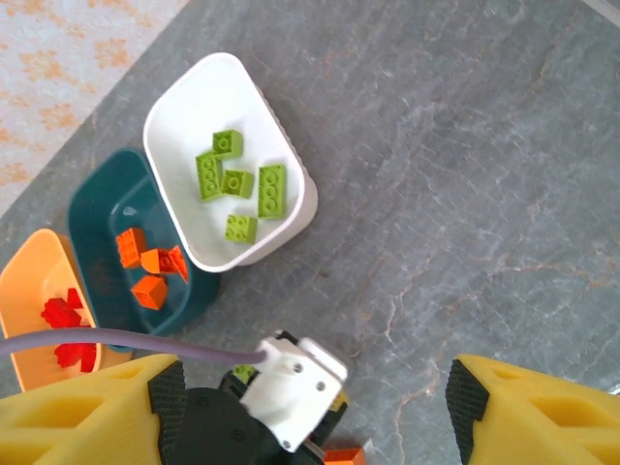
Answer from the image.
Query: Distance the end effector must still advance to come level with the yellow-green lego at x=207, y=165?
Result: 410 mm
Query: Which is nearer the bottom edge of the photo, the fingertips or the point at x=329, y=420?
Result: the point at x=329, y=420
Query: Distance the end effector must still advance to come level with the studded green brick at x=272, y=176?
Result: 363 mm
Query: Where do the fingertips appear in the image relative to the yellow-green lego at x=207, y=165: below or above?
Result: below
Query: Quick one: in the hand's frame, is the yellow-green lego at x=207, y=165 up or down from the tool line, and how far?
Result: 68 mm down
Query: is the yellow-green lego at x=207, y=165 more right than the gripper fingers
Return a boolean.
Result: false
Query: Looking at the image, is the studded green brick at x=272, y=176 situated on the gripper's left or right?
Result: left
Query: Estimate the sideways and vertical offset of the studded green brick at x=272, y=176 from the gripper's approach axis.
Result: 49 mm to the left / 68 mm down
